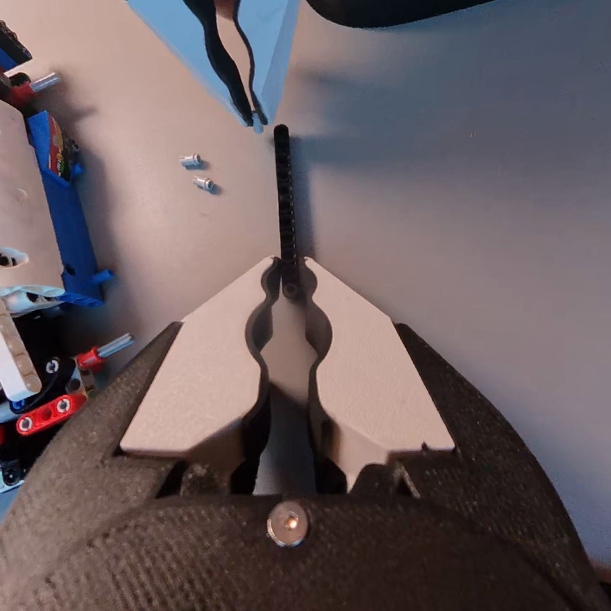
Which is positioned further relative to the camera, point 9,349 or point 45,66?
point 45,66

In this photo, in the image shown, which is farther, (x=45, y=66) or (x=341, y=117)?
(x=45, y=66)

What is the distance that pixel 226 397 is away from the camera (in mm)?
74

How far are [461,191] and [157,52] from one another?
0.186m

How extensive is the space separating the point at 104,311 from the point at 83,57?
159 mm

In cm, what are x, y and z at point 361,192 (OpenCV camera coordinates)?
(2.6, -5.4, 16.0)

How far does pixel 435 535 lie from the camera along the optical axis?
0.051 meters

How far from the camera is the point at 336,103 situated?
0.170 m

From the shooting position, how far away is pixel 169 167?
0.565 ft

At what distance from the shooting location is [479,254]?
0.150 meters

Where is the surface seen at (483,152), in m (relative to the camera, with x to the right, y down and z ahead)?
(0.082, -0.071, 0.158)

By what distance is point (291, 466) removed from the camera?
0.461 ft

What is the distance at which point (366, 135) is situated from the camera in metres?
0.165

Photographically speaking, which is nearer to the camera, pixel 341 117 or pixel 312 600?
pixel 312 600

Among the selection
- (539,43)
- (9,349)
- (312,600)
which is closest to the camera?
(312,600)

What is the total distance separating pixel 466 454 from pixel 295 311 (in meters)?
0.096

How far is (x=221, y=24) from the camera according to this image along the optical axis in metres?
0.185

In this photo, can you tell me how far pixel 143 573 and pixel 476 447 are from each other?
0.194ft

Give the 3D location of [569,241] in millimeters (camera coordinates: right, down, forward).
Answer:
(111, -27, 147)

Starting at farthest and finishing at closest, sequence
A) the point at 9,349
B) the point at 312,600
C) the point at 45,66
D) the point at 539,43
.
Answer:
the point at 45,66 > the point at 539,43 > the point at 9,349 > the point at 312,600

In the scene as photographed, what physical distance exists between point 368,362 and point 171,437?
4.7 centimetres

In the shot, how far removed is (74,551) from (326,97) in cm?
19.3

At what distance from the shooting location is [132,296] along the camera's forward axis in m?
0.161
